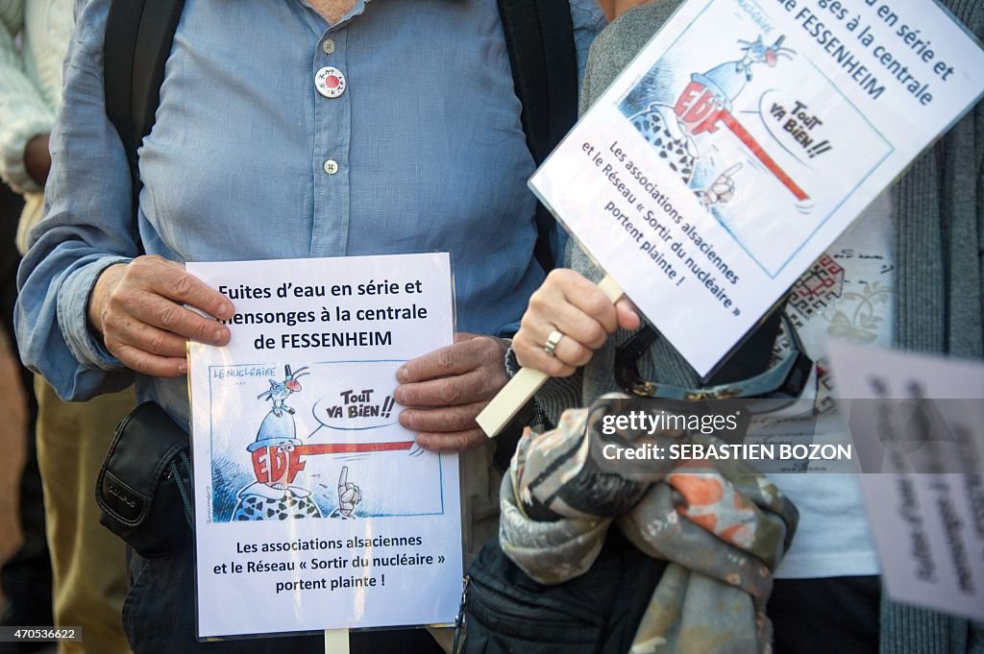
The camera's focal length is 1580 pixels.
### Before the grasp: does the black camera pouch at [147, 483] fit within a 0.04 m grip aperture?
Nope.

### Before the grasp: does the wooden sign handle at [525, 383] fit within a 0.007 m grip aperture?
Nope.

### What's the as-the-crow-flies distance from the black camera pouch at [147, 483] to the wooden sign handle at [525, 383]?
0.35 m.

